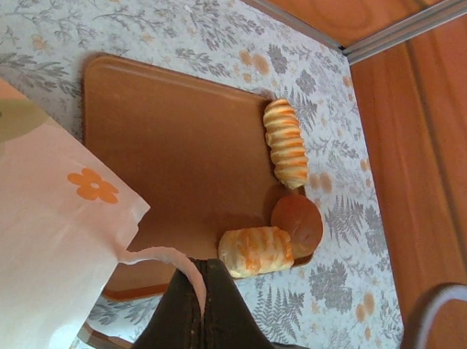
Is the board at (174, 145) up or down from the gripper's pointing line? down
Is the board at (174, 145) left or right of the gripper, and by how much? left: 2.9 cm
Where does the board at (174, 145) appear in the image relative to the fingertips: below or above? above
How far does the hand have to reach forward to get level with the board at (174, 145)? roughly 34.1 cm
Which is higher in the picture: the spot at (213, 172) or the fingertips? the spot at (213, 172)
